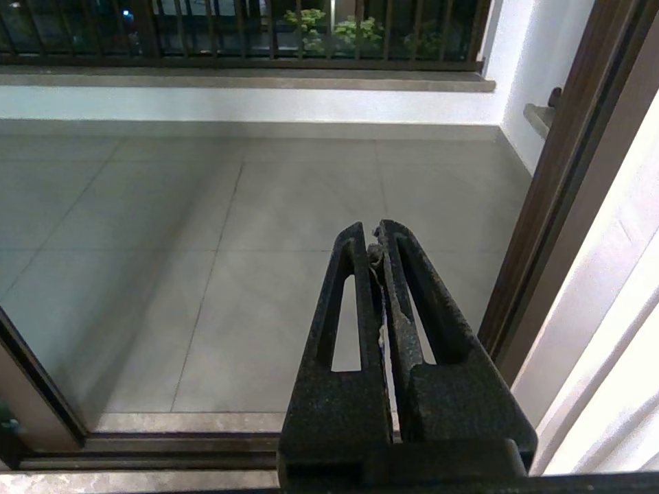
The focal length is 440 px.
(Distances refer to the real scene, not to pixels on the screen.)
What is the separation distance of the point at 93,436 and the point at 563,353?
941mm

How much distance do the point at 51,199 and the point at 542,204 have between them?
1.647m

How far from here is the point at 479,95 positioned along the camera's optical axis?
2049 millimetres

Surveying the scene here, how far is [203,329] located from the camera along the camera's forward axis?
1.201 meters

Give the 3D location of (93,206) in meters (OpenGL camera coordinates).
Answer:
(-0.832, 0.144, -1.573)

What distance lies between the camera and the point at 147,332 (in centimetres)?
119.3

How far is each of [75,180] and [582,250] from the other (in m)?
1.738

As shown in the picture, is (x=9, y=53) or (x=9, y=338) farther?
(x=9, y=53)

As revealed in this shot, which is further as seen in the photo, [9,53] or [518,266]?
[9,53]

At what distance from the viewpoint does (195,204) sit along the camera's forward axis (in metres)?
1.563

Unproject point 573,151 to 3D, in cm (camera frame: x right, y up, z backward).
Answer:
(26.8, 10.4, -47.7)

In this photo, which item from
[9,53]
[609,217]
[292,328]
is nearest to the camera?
[609,217]

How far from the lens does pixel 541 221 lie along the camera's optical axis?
0.547 metres

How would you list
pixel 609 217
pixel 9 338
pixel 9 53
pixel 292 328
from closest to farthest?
1. pixel 609 217
2. pixel 9 338
3. pixel 292 328
4. pixel 9 53

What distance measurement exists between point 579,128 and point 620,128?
0.056 meters

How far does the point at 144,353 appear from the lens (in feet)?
3.782

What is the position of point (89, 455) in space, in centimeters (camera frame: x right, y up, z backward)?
(-52.4, -45.7, -96.6)

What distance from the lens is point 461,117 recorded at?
6.991ft

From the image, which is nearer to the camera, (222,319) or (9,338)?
(9,338)

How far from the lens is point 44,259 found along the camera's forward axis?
1.370m

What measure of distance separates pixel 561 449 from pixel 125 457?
2.834 feet

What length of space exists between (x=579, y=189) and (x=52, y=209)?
1.640m

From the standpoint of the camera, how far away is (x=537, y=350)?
627 millimetres
